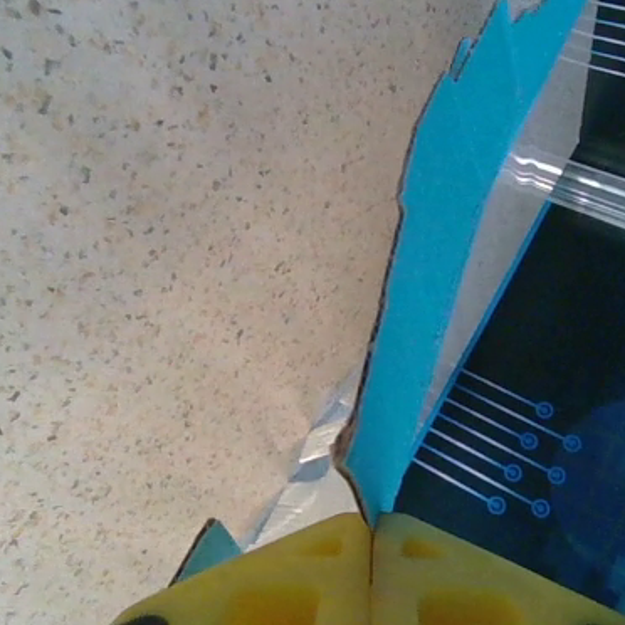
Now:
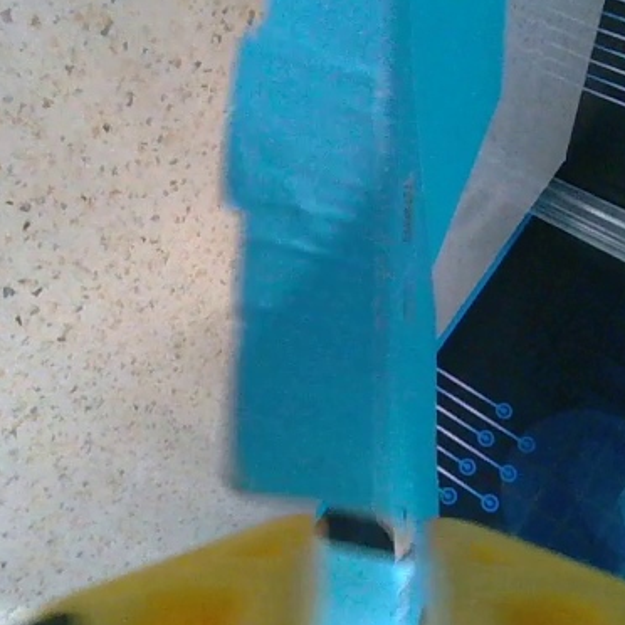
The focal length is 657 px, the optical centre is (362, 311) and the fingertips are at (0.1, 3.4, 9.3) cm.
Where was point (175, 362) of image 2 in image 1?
[185, 431]
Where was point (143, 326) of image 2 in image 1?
[143, 404]
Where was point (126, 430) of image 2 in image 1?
[143, 511]
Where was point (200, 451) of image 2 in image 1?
[227, 510]
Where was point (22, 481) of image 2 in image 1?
[33, 587]
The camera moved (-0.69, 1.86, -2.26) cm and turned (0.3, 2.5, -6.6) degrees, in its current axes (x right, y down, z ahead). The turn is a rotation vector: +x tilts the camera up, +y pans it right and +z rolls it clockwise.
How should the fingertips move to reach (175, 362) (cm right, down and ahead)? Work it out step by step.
Match in image 1: (185, 431)
Lens distortion: small
With the camera's turn undone = (185, 431) rotated by (-0.3, -2.5, 6.6) degrees = (141, 413)
Parallax in y = 413 - 362 = 51 px
Pixels from centre = 413 - 311 = 102 px
Depth = (focal length · move down - pixels from centre · move ahead) / parallax = (657 · 1.86 - 102 · (-2.26)) / 51 = (1222.02 - (-230.52)) / 51 = 1452.54 / 51 = 28.5 cm
Right of the camera = (x - centre x) · depth / focal length = (175 - 362) · 28.5 / 657 = -8.1 cm
Down from the camera = (y - centre y) · depth / focal length = (362 - 311) · 28.5 / 657 = 2.2 cm
From the fingertips = (right, down, depth) - fingertips = (-8.1, 2.2, 28.5) - (0.1, 3.4, 9.3) = (-8.2, -1.2, 19.2) cm
Is that point where the fingertips would close? no
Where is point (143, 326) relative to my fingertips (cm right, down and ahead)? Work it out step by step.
Match in image 1: (143, 404)
Lens distortion: small
With the camera's turn undone = (143, 404) rotated by (-0.3, -2.5, 6.6) degrees = (101, 381)
Parallax in y = 381 - 326 = 55 px
Pixels from centre = 381 - 311 = 70 px
Depth = (focal length · move down - pixels from centre · move ahead) / parallax = (657 · 1.86 - 70 · (-2.26)) / 55 = (1222.02 - (-158.2)) / 55 = 1380.22 / 55 = 25.1 cm
Right of the camera = (x - centre x) · depth / focal length = (143 - 362) · 25.1 / 657 = -8.4 cm
Down from the camera = (y - centre y) · depth / focal length = (326 - 311) · 25.1 / 657 = 0.6 cm
From the fingertips = (right, down, depth) - fingertips = (-8.4, 0.6, 25.1) - (0.1, 3.4, 9.3) = (-8.5, -2.8, 15.8) cm
Is that point where the fingertips would close? no
